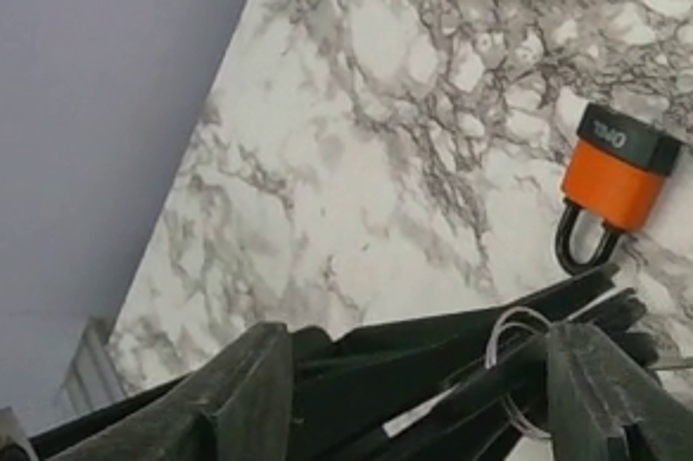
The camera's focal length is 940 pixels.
the orange lock grip opening (mm) = 40
the orange lock depth from viewpoint (mm) = 380
